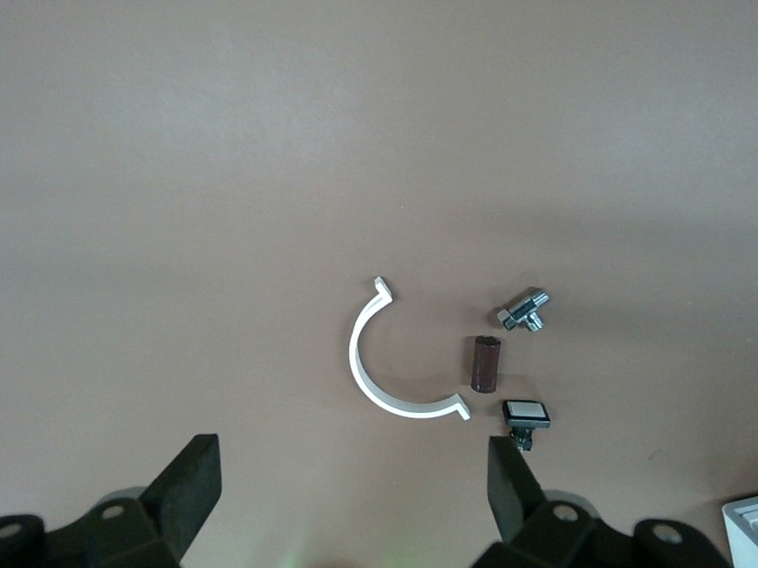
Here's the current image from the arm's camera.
Should you shift left or right to be lined up with the metal fitting @ column 519, row 314? right
Along the tool's pointing axis, how far past the tip is the metal fitting @ column 519, row 314 (centimetres)? Number only. 35.2
From the hand camera, give the metal fitting @ column 519, row 314's vertical offset from the gripper centerline. (in centimetres) Number only. Use signs: + is up. 0.3
